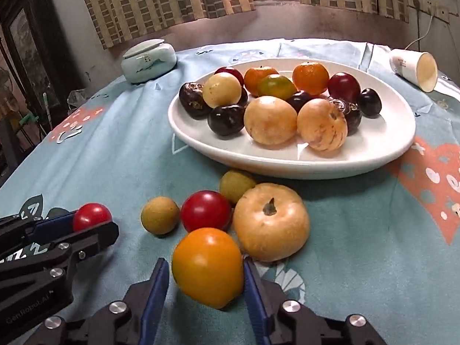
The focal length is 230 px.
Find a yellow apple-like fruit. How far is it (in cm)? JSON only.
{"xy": [270, 221], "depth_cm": 11.4}
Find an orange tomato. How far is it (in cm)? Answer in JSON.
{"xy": [206, 267], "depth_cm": 10.4}
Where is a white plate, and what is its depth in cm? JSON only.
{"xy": [389, 139], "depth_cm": 14.8}
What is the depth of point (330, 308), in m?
0.099
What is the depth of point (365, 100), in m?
0.172
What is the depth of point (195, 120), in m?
0.231
